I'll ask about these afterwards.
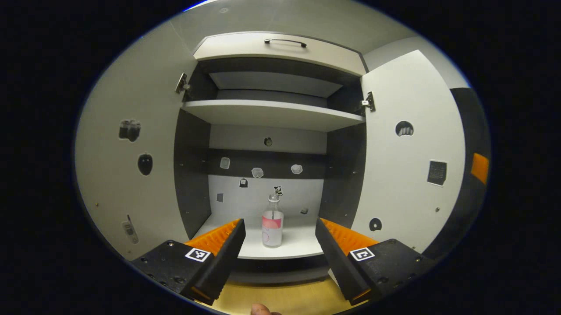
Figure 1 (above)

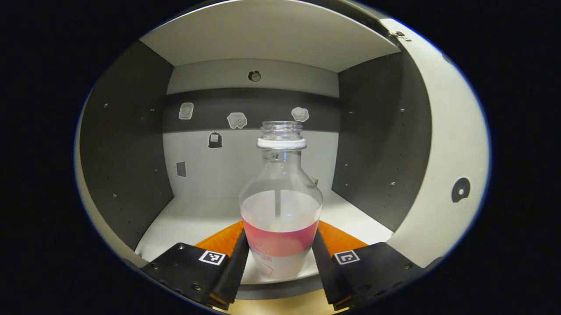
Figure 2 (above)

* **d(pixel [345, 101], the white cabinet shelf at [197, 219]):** 52.0 cm
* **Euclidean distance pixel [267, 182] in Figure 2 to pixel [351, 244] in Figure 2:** 8.9 cm
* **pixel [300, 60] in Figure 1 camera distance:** 27.8 cm
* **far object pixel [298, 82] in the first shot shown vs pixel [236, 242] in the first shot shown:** pixel [298, 82] in the first shot shown
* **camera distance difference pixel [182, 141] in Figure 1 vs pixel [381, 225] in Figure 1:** 8.7 cm
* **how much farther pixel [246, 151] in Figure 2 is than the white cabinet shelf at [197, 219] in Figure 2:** 9.3 cm
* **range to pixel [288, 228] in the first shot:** 50.2 cm
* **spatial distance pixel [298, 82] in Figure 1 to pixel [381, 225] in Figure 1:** 55.4 cm
